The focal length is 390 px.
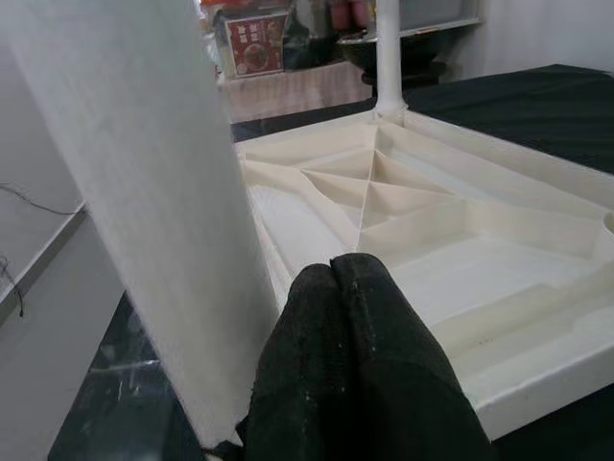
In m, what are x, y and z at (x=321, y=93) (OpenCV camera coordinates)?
(0.048, -0.470, 1.356)

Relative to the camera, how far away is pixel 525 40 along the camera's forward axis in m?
0.905

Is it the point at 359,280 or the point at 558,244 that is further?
the point at 558,244

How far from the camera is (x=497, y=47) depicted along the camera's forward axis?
0.993 meters

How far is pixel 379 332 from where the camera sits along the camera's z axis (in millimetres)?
65

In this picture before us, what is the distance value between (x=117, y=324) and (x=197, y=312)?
275 mm

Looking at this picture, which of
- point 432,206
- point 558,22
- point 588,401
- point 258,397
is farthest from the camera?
point 558,22

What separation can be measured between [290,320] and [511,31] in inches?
43.71

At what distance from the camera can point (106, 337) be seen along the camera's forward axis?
305mm

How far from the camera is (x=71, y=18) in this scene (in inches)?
2.71

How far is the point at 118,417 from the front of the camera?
0.787 feet

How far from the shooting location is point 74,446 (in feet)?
0.746

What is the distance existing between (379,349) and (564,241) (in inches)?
8.55

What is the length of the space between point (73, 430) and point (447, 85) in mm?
836

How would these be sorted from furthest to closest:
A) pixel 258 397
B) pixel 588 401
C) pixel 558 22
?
1. pixel 558 22
2. pixel 588 401
3. pixel 258 397

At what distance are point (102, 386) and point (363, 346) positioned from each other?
0.865ft

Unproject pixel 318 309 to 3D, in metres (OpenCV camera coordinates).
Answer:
(0.002, 0.014, 0.070)

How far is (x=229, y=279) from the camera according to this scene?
8.3cm

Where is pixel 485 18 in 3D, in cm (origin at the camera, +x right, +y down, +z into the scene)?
(46.3, -54.6, 100.7)

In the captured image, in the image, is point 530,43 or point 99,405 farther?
point 530,43

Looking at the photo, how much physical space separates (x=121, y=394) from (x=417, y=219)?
227mm

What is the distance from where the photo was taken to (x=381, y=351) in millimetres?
62
